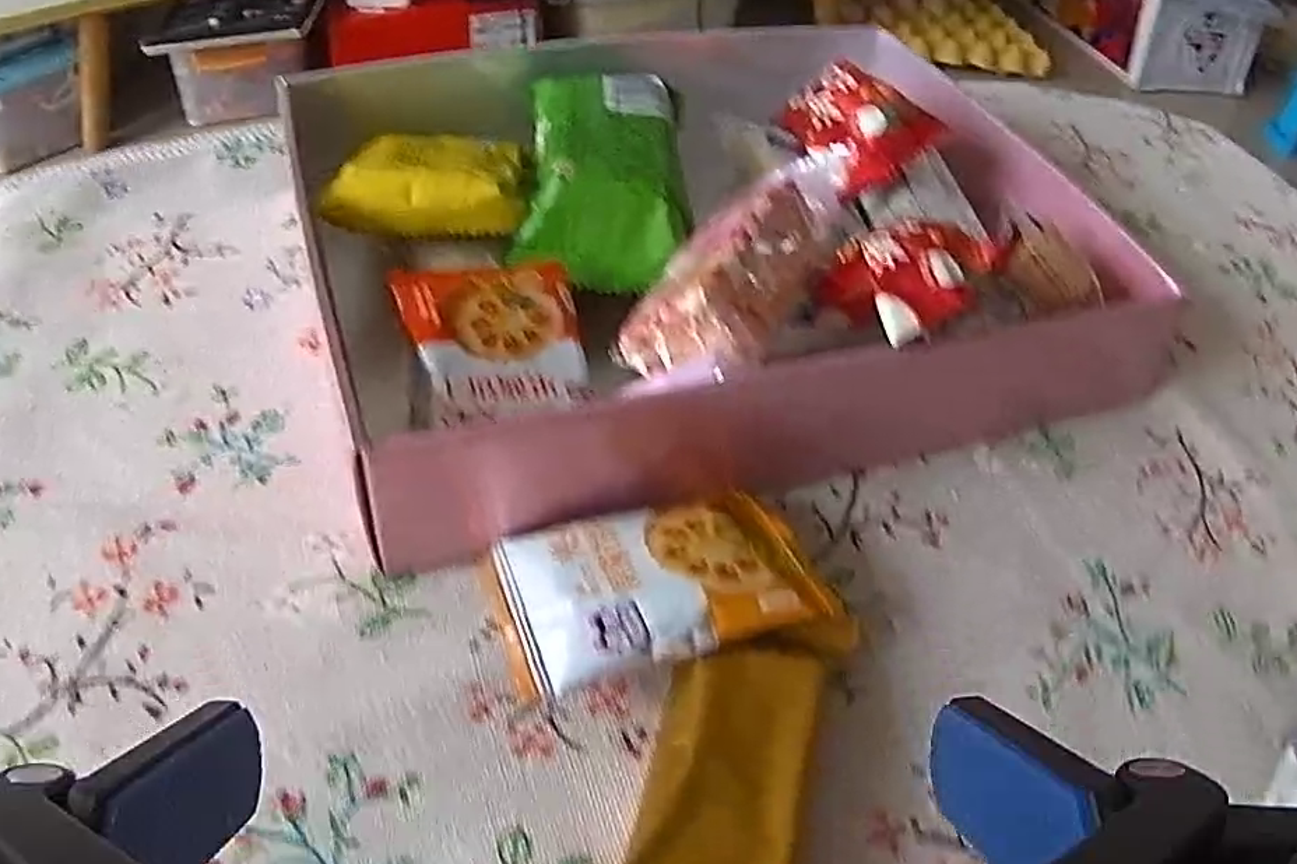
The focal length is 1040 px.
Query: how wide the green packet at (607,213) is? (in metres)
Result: That'd be about 0.044 metres.
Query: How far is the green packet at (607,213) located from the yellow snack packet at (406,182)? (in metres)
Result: Looks like 0.061 metres.
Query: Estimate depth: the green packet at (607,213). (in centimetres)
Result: Approximately 30.3 centimetres.
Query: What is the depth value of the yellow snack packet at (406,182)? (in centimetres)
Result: The depth is 30.2 centimetres.
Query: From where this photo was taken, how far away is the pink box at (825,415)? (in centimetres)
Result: About 26.3 centimetres from the camera.
